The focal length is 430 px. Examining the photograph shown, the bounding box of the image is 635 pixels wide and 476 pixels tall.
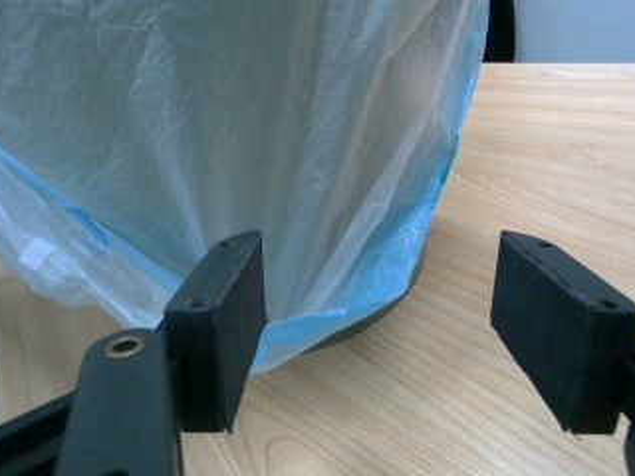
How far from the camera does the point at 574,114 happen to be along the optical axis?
1.190 feet

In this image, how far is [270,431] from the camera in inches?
7.40

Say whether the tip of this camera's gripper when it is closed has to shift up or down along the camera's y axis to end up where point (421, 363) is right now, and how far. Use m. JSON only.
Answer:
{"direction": "down", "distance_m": 0.051}

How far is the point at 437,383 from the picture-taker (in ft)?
0.601

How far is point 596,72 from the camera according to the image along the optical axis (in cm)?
43.0

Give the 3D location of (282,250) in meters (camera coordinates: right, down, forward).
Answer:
(-0.012, 0.005, 0.158)

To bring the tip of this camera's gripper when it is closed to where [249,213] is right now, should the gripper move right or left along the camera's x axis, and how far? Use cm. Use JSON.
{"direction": "left", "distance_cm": 3.9}

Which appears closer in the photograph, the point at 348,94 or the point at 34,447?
the point at 34,447

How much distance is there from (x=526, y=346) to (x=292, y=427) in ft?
0.415

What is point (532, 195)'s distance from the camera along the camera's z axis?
27.8 centimetres

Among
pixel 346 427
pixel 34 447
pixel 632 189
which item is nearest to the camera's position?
pixel 34 447

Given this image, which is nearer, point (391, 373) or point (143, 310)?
point (143, 310)

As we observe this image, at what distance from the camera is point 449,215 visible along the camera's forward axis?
0.286 m

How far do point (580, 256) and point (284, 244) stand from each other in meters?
0.165

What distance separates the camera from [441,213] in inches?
11.43

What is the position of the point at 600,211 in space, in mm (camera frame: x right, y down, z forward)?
(169, -16, 247)

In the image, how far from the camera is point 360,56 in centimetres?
13.3

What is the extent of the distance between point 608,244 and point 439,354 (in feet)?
0.376

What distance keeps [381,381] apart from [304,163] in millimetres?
106

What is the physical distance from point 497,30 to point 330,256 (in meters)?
1.778

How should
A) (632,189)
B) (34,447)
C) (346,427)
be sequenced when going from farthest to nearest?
(632,189)
(346,427)
(34,447)

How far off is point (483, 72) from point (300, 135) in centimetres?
47.0

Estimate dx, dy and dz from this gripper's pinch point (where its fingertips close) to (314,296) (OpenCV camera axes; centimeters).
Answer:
(-1.6, 1.6, 5.5)

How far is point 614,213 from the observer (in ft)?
0.795

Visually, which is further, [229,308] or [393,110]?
[393,110]

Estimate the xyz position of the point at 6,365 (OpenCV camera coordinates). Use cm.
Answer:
(-19.4, 8.0, 28.1)

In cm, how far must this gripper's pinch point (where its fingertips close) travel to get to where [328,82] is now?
6.2
